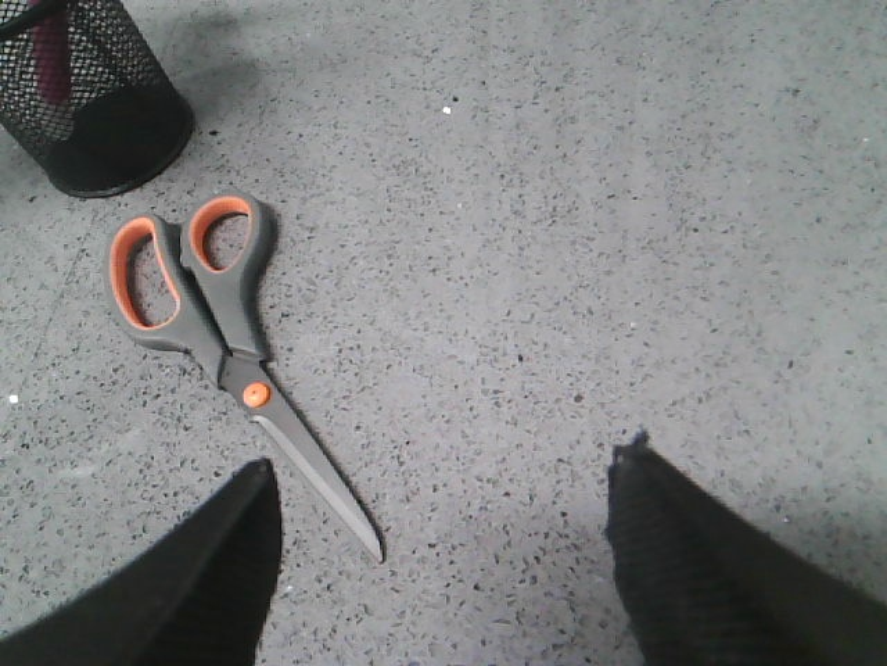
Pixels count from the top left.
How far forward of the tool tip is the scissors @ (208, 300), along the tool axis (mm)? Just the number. 181
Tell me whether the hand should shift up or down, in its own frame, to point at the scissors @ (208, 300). down
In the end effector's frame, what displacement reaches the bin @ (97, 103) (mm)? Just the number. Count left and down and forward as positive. (166, -52, 248)
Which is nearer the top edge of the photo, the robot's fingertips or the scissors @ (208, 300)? the scissors @ (208, 300)
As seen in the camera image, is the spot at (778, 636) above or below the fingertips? below
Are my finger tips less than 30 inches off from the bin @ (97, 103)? yes
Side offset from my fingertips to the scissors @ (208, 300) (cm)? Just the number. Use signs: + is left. 10.2
